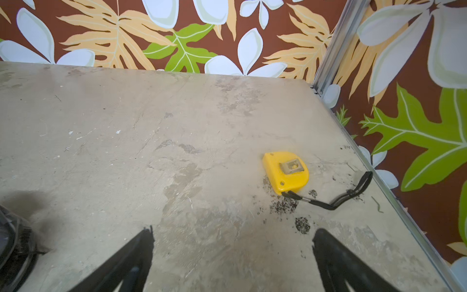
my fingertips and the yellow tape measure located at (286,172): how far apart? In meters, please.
0.145 metres, roughly.

